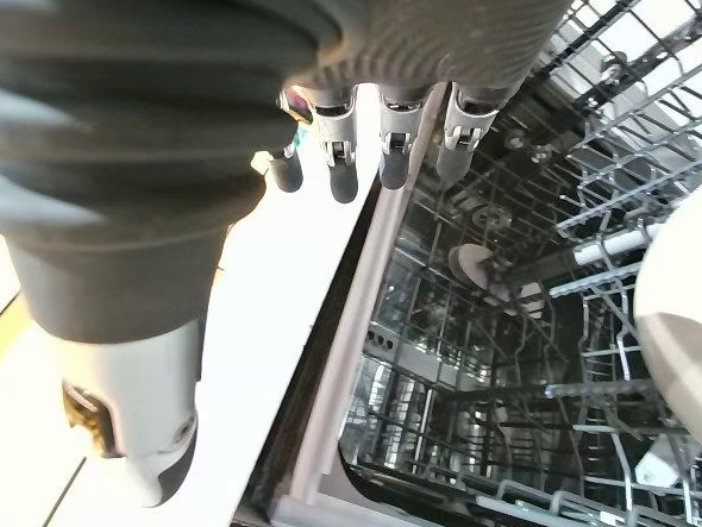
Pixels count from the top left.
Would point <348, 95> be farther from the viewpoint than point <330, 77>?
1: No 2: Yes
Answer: 2
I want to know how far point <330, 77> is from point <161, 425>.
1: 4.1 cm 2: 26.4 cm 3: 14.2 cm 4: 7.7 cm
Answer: 4
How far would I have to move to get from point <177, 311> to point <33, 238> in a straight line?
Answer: 2.2 cm
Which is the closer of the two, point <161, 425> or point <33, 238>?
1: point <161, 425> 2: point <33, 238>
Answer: 2
